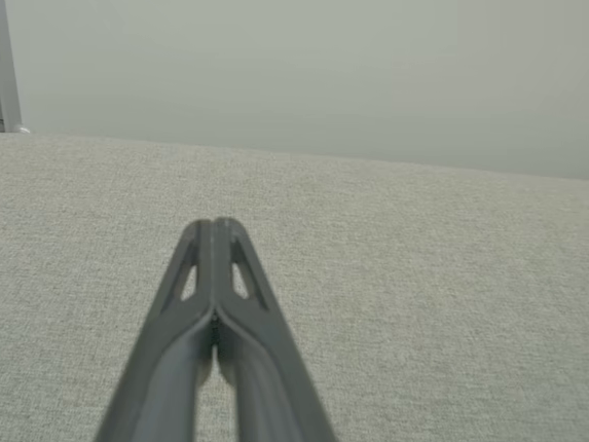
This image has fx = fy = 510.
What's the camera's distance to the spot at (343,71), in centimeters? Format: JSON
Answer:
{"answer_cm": 66.9}
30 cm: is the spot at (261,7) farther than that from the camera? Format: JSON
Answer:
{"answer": true}
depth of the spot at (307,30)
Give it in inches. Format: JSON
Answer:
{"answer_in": 25.1}
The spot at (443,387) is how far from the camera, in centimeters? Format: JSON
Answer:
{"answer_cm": 26.7}
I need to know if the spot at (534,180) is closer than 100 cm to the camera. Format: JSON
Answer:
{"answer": true}
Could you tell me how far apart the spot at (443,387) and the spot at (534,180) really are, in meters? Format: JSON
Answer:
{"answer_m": 0.309}
